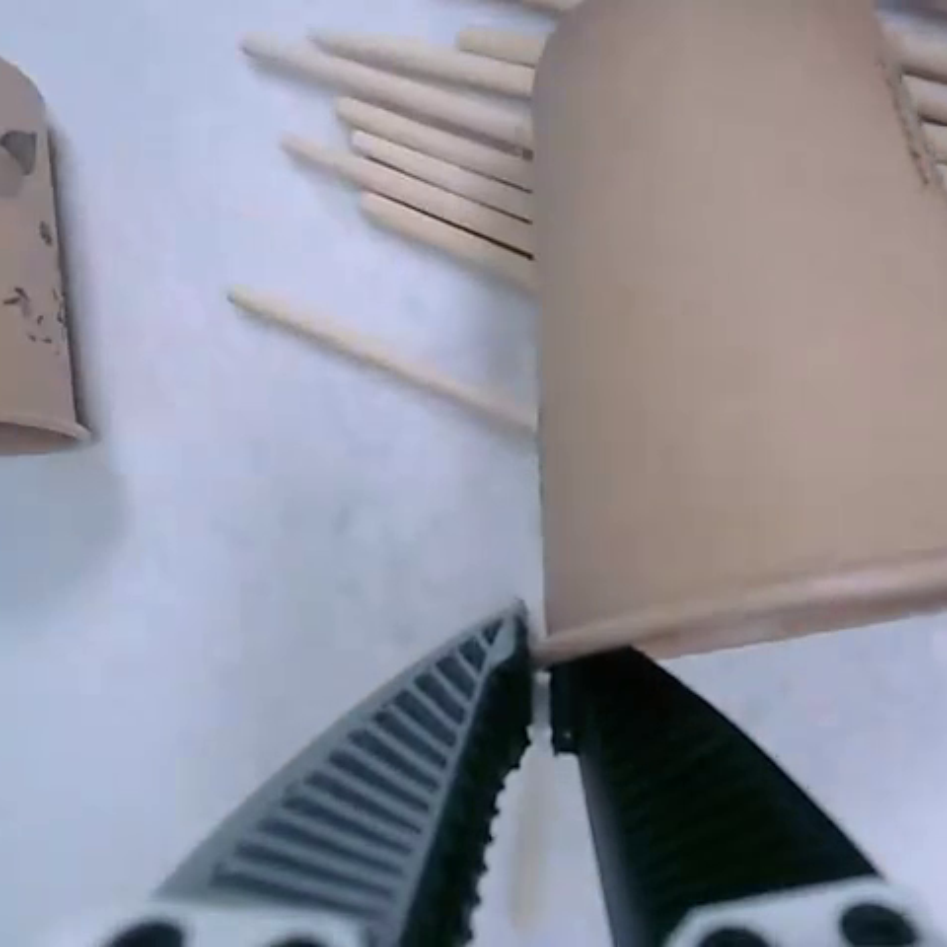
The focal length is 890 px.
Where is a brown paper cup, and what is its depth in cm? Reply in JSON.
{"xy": [14, 373], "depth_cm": 19.1}
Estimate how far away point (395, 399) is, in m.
0.19
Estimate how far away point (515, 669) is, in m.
0.12
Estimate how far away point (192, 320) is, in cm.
21.3
